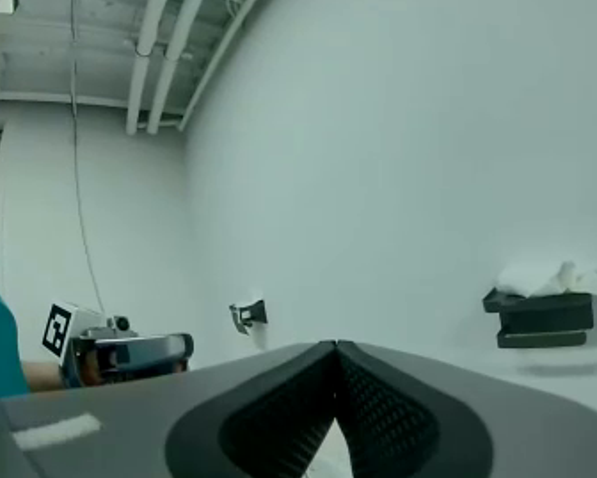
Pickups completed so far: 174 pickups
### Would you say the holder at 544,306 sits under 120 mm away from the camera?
Nope.

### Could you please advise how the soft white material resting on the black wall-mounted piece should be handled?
Pinch it gently and lift it straight up so it doesn't tear or snag.

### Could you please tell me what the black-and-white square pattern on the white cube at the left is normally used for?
Visual tracking by a camera

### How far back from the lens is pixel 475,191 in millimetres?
I'd say 442 mm.

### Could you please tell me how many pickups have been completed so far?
174 pickups

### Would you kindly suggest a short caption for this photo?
Gripper facing a pale wall with black fixtures

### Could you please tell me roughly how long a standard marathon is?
A standard marathon is about 42.2 kilometres long.

